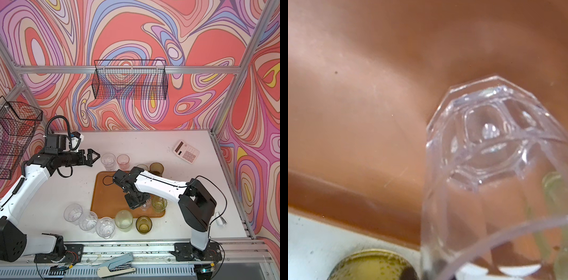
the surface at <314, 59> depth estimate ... 0.128 m
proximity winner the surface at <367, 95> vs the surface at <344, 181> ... The surface at <367, 95>
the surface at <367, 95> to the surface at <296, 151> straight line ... 0.039 m
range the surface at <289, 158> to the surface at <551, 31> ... 0.115 m
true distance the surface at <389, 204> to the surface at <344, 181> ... 0.024 m
